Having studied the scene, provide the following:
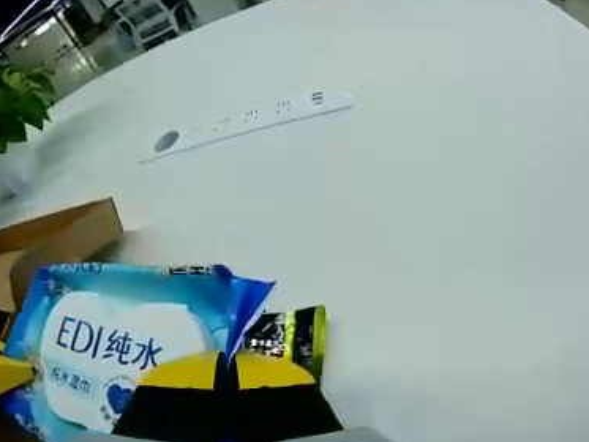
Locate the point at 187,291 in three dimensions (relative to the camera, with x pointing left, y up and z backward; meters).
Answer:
(0.045, -0.031, -0.136)

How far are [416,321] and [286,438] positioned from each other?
0.15 metres

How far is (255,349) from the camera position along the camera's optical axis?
0.681 feet

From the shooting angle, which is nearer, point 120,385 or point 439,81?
point 120,385

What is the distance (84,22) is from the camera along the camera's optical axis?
398.1cm

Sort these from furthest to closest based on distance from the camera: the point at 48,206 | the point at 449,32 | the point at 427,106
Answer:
the point at 48,206, the point at 449,32, the point at 427,106

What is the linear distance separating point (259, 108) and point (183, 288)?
31.1 cm

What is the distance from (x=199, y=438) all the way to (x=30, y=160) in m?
0.78

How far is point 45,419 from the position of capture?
0.12 metres

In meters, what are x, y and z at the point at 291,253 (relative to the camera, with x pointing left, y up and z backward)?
(0.002, -0.024, -0.251)

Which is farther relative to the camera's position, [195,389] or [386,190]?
[386,190]

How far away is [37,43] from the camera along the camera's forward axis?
377.3 cm

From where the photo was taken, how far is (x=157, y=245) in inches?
11.86

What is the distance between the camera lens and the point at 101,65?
3.94m

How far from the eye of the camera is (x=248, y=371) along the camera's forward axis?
9.2 centimetres

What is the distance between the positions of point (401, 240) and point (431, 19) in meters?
0.40

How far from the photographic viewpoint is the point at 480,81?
0.30 meters

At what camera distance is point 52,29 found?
3.79 metres

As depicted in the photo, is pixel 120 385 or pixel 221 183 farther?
pixel 221 183

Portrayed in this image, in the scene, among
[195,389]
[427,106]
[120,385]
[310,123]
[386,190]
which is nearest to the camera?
[195,389]

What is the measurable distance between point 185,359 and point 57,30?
627.0cm

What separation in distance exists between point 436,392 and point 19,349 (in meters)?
0.24

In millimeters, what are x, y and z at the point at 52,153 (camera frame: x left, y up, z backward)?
(550, 155, -608)
